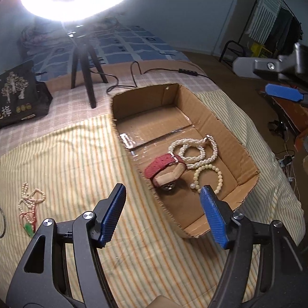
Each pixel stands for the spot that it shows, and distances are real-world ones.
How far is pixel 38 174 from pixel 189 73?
540 mm

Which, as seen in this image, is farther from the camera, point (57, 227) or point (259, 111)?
point (259, 111)

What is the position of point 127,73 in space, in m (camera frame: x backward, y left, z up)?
(-0.413, 0.088, 0.257)

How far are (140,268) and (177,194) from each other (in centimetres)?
13.4

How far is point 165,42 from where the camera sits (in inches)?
28.92

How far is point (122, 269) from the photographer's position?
162 mm

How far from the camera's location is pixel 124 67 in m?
0.434

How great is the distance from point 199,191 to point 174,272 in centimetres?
14.3

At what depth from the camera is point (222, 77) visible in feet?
4.154

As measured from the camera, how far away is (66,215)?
0.189m

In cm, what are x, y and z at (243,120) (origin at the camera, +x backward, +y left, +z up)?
(-35.6, -25.8, 9.4)

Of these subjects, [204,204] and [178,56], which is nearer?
[204,204]

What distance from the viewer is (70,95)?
1.090 ft

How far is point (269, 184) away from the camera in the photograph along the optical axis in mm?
263

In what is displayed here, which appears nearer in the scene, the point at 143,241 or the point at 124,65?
the point at 143,241

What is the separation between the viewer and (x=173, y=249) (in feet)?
0.611

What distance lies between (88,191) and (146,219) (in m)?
0.102
